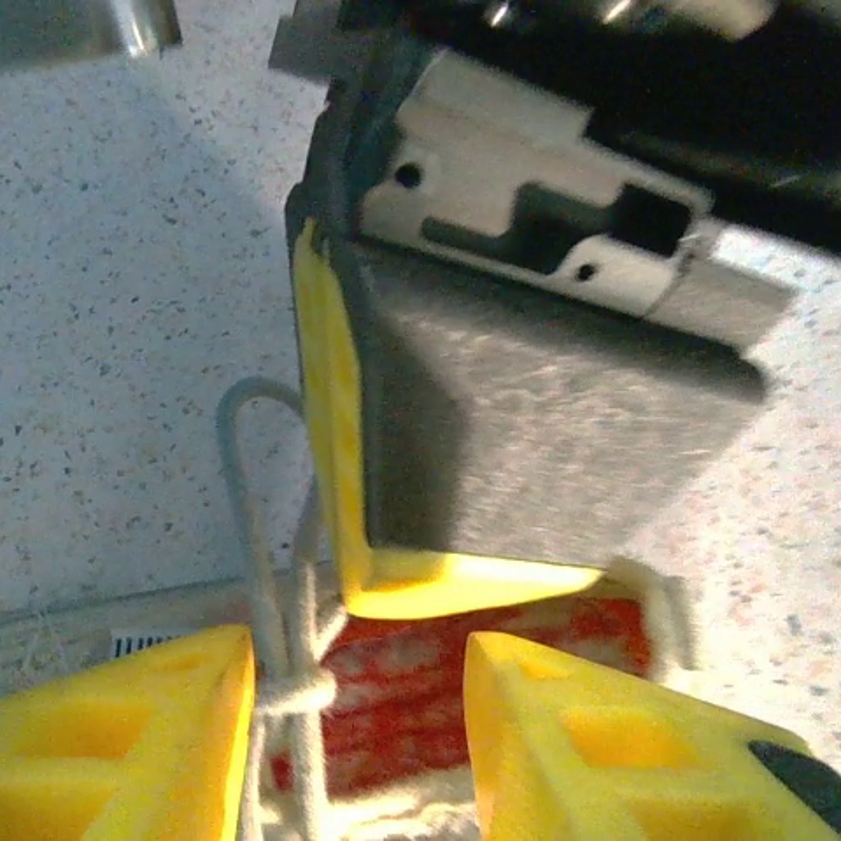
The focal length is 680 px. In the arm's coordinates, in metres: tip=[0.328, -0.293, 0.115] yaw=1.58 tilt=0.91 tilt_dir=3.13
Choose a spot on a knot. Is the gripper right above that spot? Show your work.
Knot: at (296, 692)
Spot straight below the gripper: (355, 680)
Error right in the image ≈ -0.009 m
Error up in the image ≈ -0.002 m
Image right, in the arm's axes = (cos(yaw), sin(yaw)) = (cos(1.58), sin(1.58)) = (-0.009, 1.000)
Image up, in the arm's axes = (-sin(yaw), cos(yaw)) = (-1.000, -0.009)
Move = error right · image right + error up · image up = -0.009 · (-0.009, 1.000) + (-0.002) · (-1.000, -0.009) = (0.002, -0.009) m
New position = tip + move = (0.328, -0.293) + (0.002, -0.009) = (0.330, -0.302) m
Length of the move = √(0.002² + (-0.009)²) = 0.009 m
Lined up (within 0.02 m)? 0.009 < 0.02, so yes
